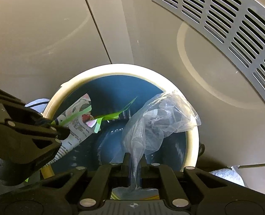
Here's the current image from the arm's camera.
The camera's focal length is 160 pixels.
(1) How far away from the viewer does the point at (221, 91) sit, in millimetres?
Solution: Estimated at 202 millimetres.
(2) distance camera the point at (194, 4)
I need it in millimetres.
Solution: The camera is 145 millimetres from the point at (194, 4).
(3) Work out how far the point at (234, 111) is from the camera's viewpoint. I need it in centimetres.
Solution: About 19.3 centimetres.
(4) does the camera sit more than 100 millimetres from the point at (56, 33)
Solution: yes
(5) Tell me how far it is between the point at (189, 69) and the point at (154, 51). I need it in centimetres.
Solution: I get 10.5 centimetres.
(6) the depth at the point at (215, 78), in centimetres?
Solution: It's about 19.9 centimetres away.
